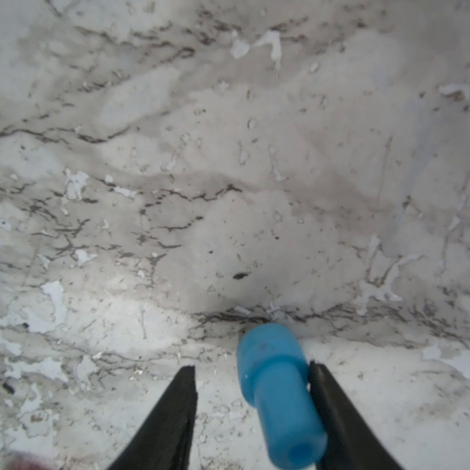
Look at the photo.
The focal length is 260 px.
The distance from the gripper fingertips to the blue stamp at (274, 378) is what? Reply in plain English. Answer: 1.7 cm from the fingertips.
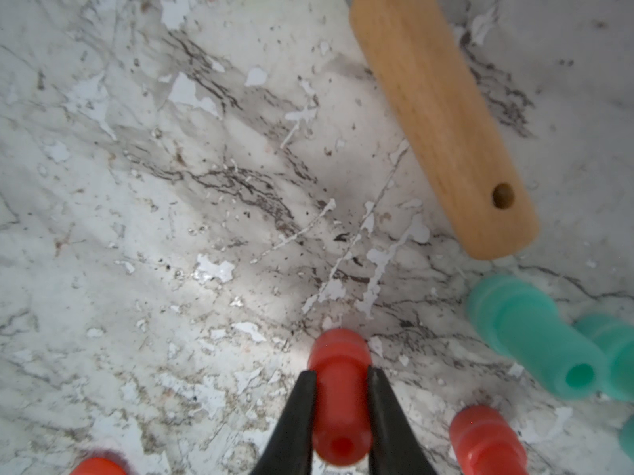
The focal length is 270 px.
The distance from the gripper fingertips to the wooden-handled garden fork at (446, 123) is what? Reply in plain English. Answer: 8.8 cm from the fingertips.
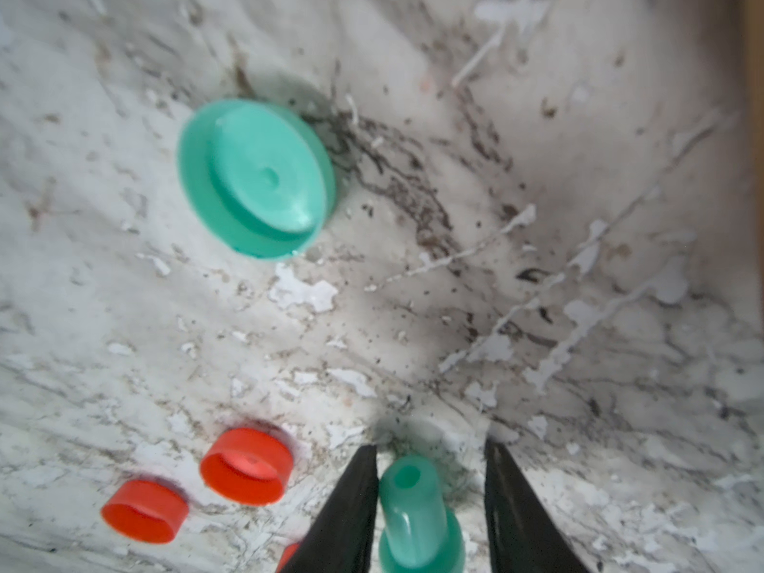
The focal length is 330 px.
The distance from the gripper fingertips to the teal cap at (257, 176) is what? Reply in plain English. Answer: 8.3 cm from the fingertips.
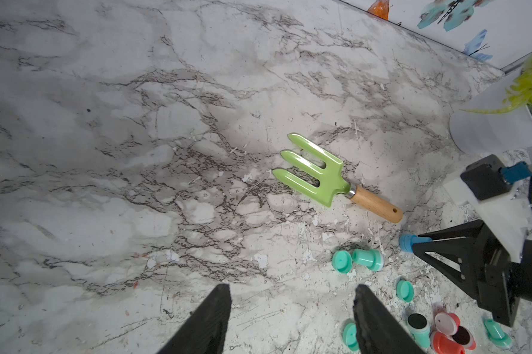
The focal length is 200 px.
The distance from the gripper fingertips to the blue stamp at (406, 242) is what? Reply in plain English. Answer: 25.4 cm from the fingertips.
